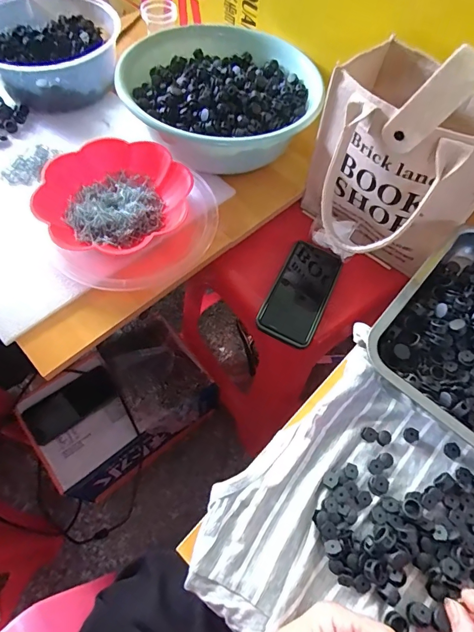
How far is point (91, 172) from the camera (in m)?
0.52
